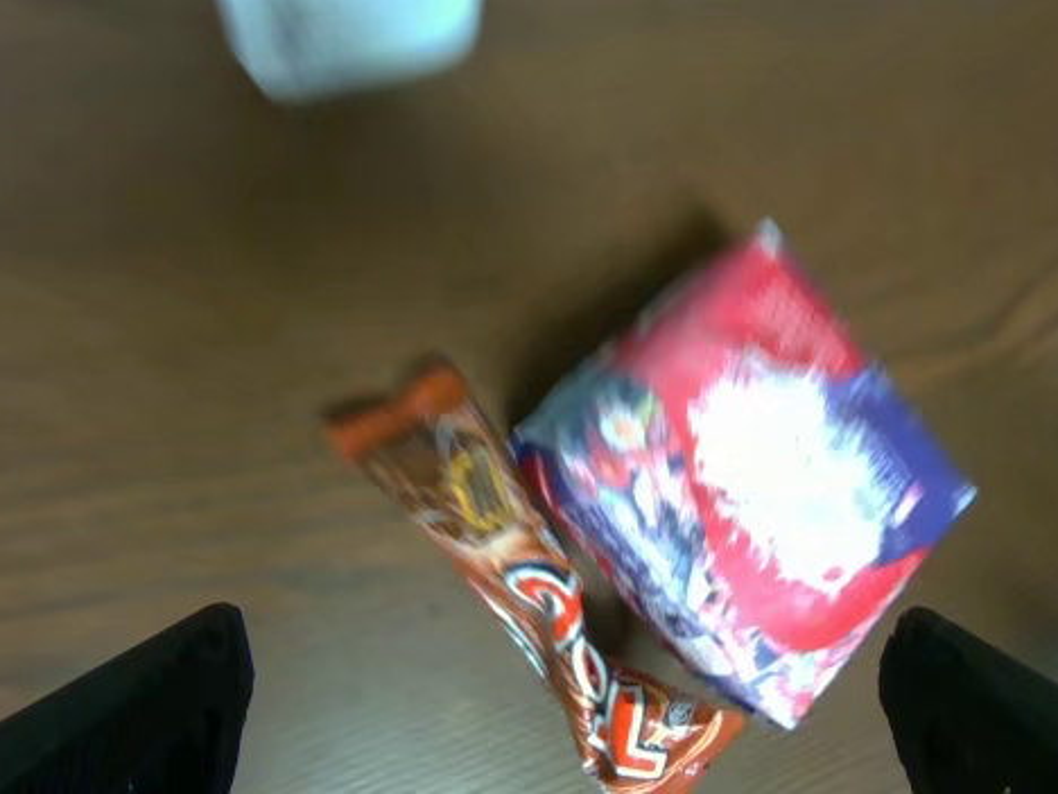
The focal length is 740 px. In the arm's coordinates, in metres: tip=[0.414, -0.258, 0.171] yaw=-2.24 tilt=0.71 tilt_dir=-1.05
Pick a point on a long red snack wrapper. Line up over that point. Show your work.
Long red snack wrapper: at (421, 442)
Spot straight below the gripper: (408, 574)
Error right in the picture: about 0.000 m
Error up in the picture: about 0.045 m
Picture right, in the arm's axes = (cos(yaw), sin(yaw)) = (cos(-2.24), sin(-2.24)) = (-0.620, -0.784)
Picture up, in the arm's axes = (-sin(yaw), cos(yaw)) = (0.784, -0.620)
Move = error right * picture right + error up * picture up = 0.000 * (-0.620, -0.784) + 0.045 * (0.784, -0.620) = (0.035, -0.028) m
Goal = tip + move = (0.414, -0.258) + (0.035, -0.028) = (0.449, -0.286) m
Length of the move = sqrt(0.035^2 + (-0.028)^2) = 0.045 m
Lined up already (within 0.02 m)? 0.045 >= 0.02, so no
